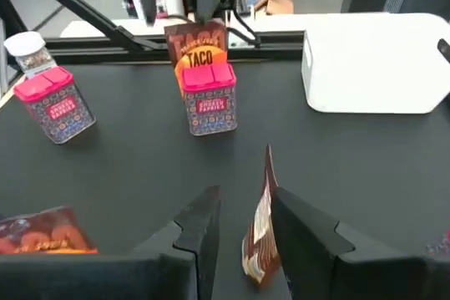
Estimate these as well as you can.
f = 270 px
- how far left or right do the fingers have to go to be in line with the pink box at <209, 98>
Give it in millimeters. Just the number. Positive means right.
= -24
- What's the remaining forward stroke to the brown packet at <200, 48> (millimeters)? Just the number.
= 273
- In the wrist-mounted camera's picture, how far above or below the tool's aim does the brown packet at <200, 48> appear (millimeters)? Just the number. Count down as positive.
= -56
